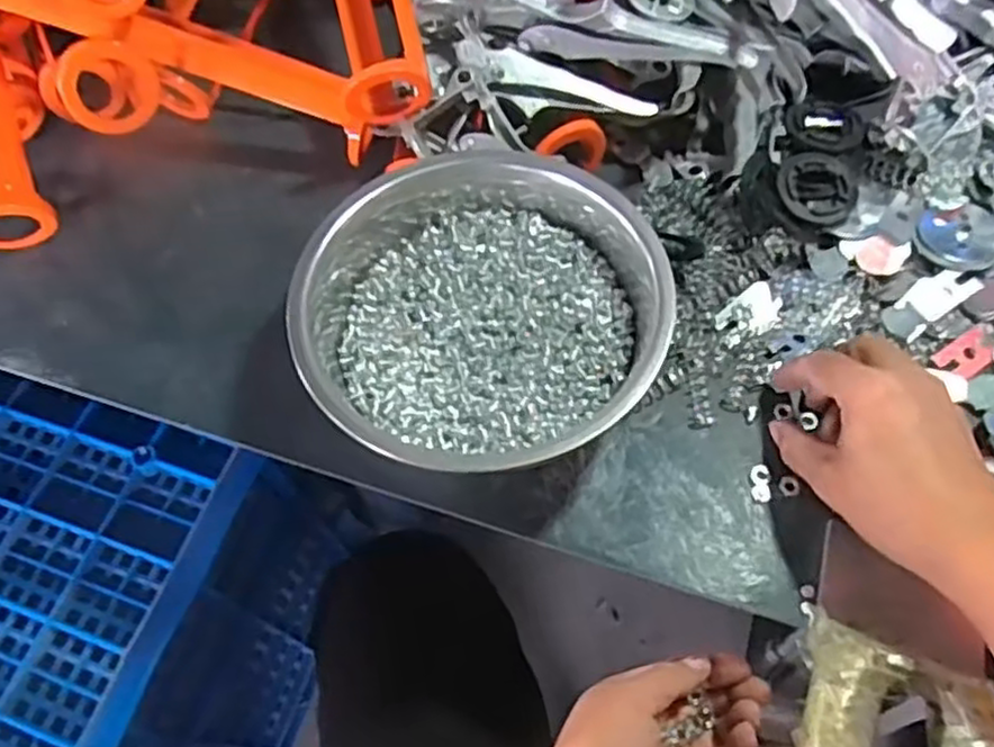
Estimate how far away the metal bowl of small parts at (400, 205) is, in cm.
41.7
